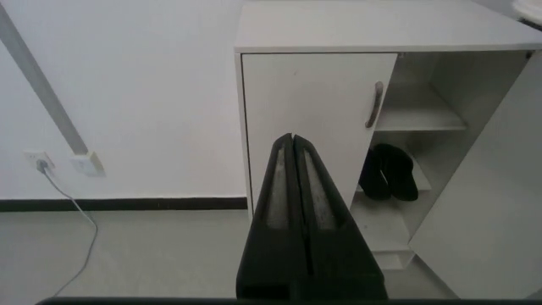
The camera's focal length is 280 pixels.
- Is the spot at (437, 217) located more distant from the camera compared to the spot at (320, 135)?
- yes
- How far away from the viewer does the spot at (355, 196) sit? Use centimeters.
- About 87.3 centimeters.
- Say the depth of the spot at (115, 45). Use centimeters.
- It's 60.5 centimeters away.
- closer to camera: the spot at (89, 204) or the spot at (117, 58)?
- Pretty sure it's the spot at (117, 58).
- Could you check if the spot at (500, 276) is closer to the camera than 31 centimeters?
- no
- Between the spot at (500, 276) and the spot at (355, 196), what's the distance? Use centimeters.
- Roughly 38.9 centimeters.
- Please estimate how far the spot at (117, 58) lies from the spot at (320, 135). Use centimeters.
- About 48.9 centimeters apart.
